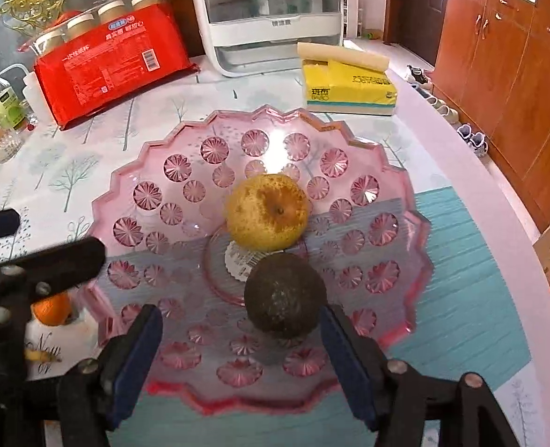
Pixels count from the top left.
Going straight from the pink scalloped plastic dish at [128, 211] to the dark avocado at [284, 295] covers 16.1 cm.
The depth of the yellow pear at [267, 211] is 21.9 cm.
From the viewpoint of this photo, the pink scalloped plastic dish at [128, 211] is 23.5 cm away.
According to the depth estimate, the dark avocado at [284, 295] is 17.5 cm from the camera.
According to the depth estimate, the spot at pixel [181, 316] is 20.5 cm from the camera.
